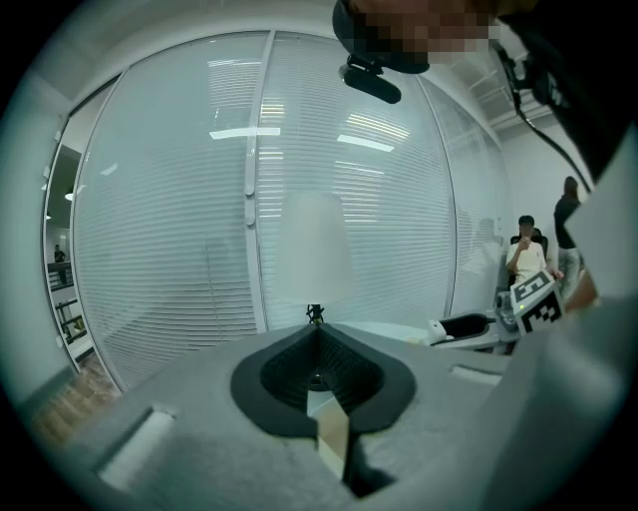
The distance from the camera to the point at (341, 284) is 232 mm.
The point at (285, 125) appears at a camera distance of 465 mm.
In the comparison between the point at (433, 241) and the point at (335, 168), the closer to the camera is the point at (335, 168).
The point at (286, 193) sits 489 mm from the camera.
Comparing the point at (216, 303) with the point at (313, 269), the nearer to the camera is the point at (313, 269).
